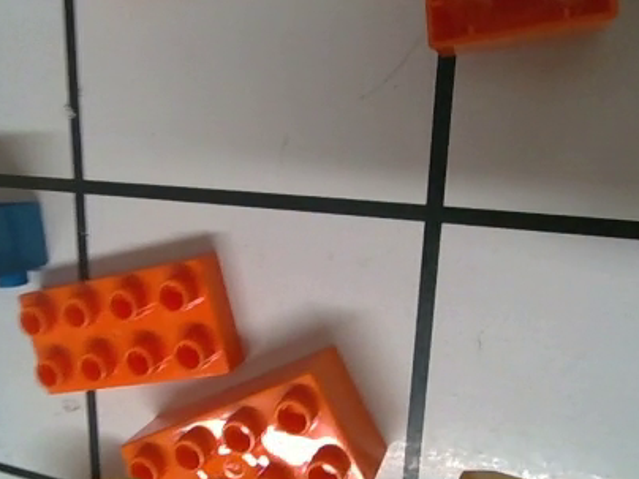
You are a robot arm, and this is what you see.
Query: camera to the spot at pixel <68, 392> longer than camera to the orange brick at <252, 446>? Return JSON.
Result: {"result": true}
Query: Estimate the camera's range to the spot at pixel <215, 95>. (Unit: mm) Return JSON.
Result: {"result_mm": 158}
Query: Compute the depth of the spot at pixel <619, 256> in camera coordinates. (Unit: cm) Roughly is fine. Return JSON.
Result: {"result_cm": 14}
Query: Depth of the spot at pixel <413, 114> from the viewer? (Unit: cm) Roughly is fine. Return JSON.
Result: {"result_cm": 14}
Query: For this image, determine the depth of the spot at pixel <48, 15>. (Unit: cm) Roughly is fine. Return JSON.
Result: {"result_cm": 17}
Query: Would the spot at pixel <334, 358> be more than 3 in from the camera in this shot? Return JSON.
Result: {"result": true}
